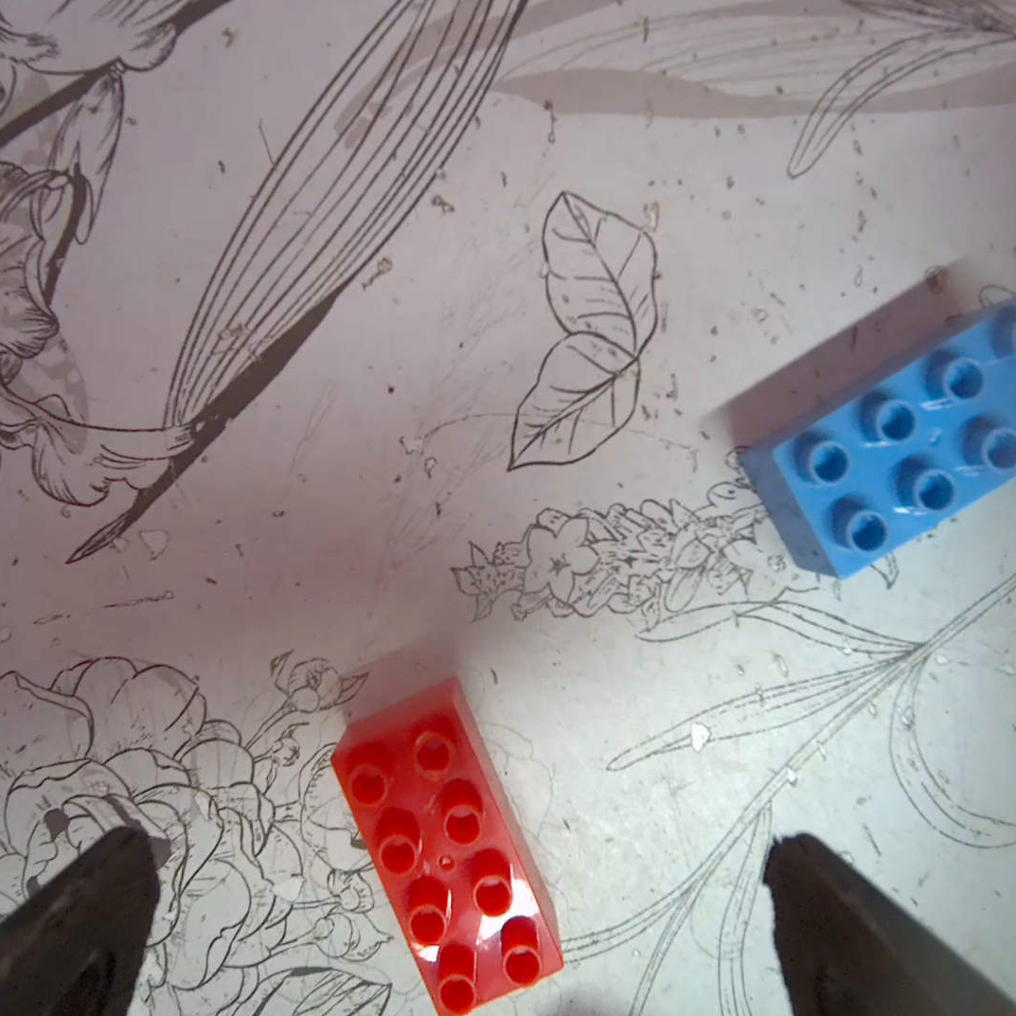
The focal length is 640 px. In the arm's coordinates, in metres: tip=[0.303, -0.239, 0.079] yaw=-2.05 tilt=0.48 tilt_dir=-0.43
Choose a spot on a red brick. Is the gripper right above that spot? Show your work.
Red brick: pixel (447, 850)
Where the gripper would land: (473, 745)
Gap right in the picture ≈ -0.006 m
Gap up in the picture ≈ -0.022 m
Picture right, in the arm's axes = (cos(yaw), sin(yaw)) = (cos(-2.05), sin(-2.05)) = (-0.461, -0.887)
Picture up, in the arm's axes = (-sin(yaw), cos(yaw)) = (0.887, -0.461)
Move = gap right × picture right + gap up × picture up = -0.006 × (-0.461, -0.887) + (-0.022) × (0.887, -0.461) = (-0.017, 0.015) m
New position = tip + move = (0.303, -0.239) + (-0.017, 0.015) = (0.286, -0.224) m
Distance to move = √((-0.017)² + 0.015²) = 0.023 m
Lined up (within 0.02 m)? 0.023 ≥ 0.02, so no
